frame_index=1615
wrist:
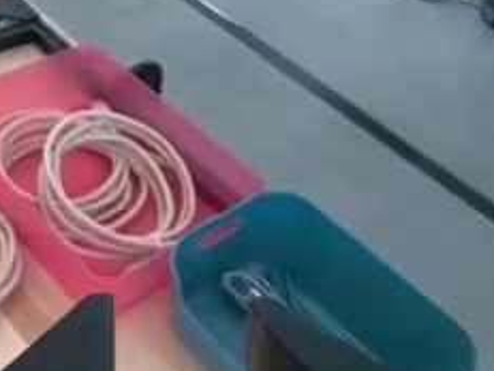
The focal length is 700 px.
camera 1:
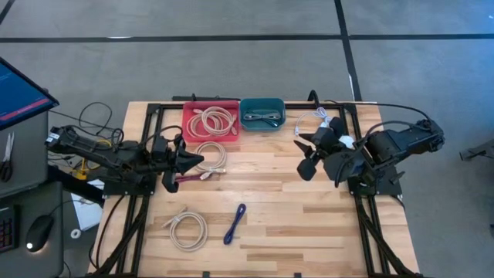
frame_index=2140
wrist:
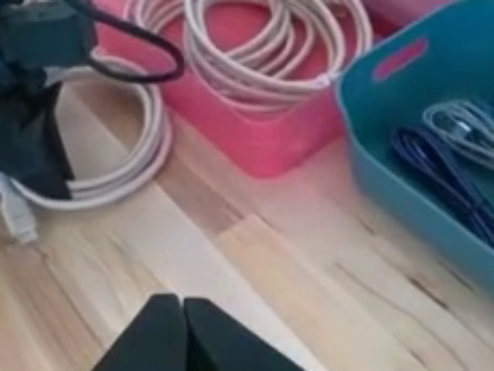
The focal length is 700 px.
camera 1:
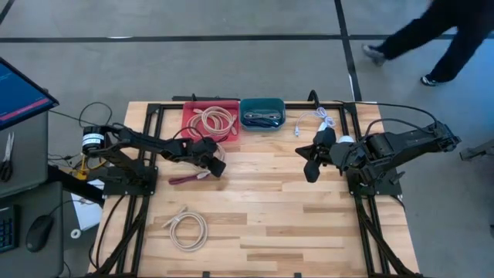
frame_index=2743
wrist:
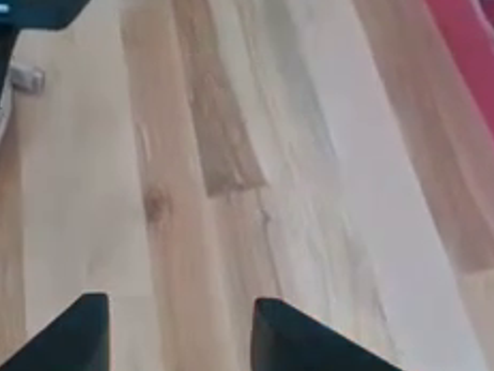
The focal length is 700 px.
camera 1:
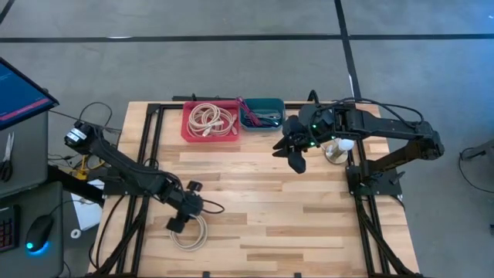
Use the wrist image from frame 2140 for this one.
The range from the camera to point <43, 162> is 45 cm.
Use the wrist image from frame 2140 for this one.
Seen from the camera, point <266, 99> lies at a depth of 51 cm.
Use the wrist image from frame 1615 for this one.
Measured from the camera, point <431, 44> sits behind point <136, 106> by 223 cm.
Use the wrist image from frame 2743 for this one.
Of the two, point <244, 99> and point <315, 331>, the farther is point <244, 99>.
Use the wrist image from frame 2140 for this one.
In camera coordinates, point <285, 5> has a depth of 58 cm.
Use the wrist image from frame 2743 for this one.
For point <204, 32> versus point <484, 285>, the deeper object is point <204, 32>.
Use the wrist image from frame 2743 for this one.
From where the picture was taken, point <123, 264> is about 45 cm away.
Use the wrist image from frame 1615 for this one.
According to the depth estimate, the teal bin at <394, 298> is 55 cm from the camera.
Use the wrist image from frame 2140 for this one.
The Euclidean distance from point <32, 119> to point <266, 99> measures 17 cm.
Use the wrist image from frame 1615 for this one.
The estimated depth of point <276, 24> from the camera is 281 cm.
